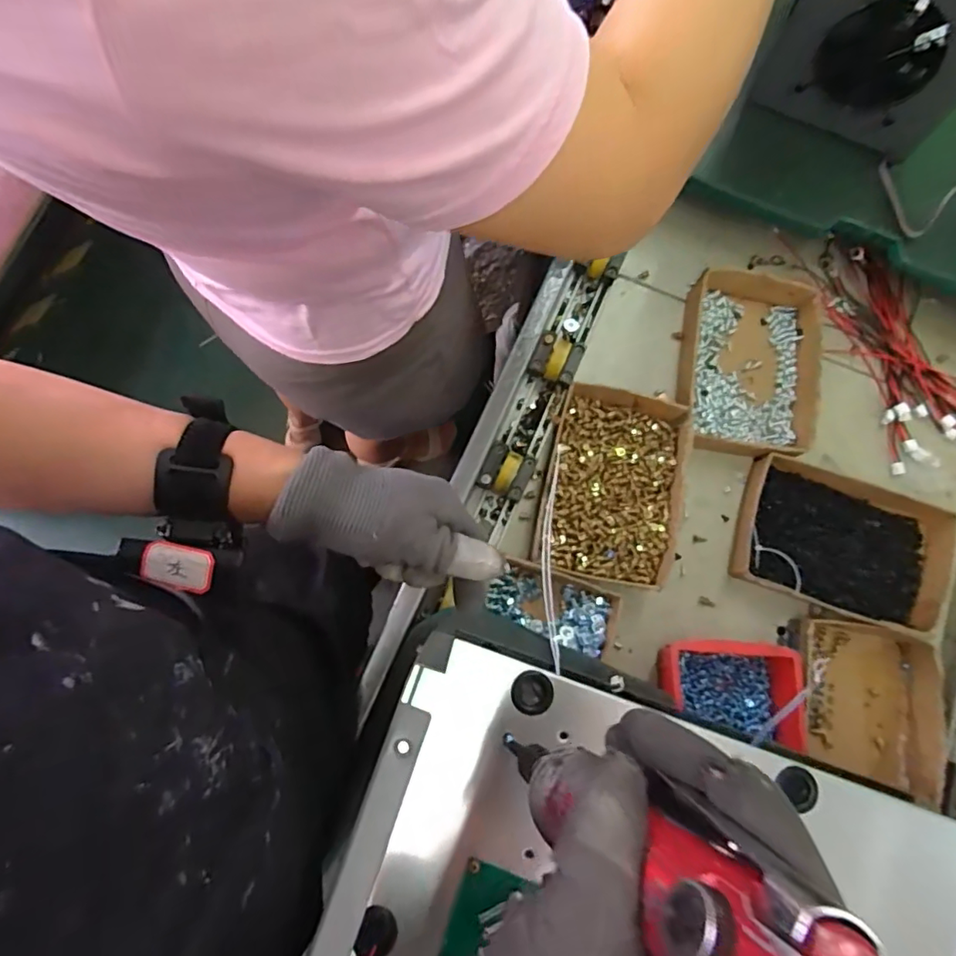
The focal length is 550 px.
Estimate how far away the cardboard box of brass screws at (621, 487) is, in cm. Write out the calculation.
Endpoints: (631, 392), (603, 583)
Real size ≈ 22.0 cm
Size in pixels = √((631 - 603)² + (583 - 392)²) = 193 px
Depth = focal length × real size / size in pixels = 550 × 22.0 / 193 = 62.7 cm
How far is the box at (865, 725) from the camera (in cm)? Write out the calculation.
Endpoints: (804, 619), (938, 808)
Real size ≈ 25.3 cm
Size in pixels = √((938 - 804)² + (808 - 619)²) = 232 px
Depth = focal length × real size / size in pixels = 550 × 25.3 / 232 = 60.0 cm
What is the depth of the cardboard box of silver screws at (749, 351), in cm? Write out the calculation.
Endpoints: (748, 270), (748, 455)
Real size ≈ 22.5 cm
Size in pixels = 455 - 270 = 185 px
Depth = focal length × real size / size in pixels = 550 × 22.5 / 185 = 66.9 cm
